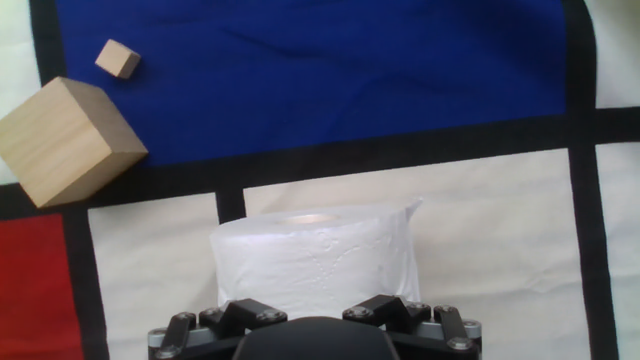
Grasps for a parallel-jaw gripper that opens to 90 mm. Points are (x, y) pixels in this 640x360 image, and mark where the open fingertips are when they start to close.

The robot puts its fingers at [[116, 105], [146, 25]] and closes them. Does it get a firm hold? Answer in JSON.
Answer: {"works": false, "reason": "blocked"}

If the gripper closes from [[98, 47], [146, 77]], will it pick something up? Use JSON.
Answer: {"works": true}

